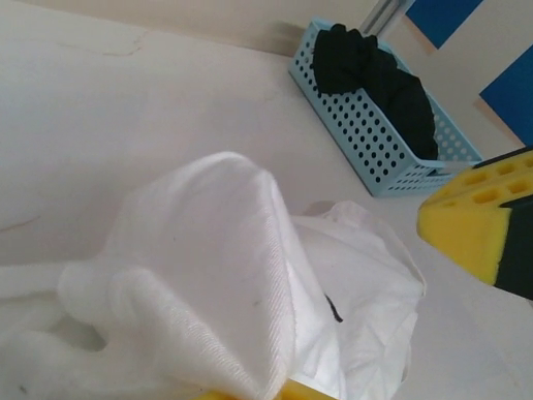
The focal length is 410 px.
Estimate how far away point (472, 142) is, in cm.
68.7
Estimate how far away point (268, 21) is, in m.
0.633
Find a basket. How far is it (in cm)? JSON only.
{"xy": [383, 160], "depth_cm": 53.4}
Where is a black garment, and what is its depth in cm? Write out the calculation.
Position in the image: (349, 61)
Edge pixels: (316, 43), (434, 122)
Size in pixels = √((434 - 316)² + (122 - 43)²) = 142 px
Real size ≈ 19.8 cm
Distance = focal length · real size / size in pixels = 410 · 19.8 / 142 = 57.2 cm
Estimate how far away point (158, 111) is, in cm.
43.5
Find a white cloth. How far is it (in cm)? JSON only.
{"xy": [23, 361], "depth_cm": 23.0}
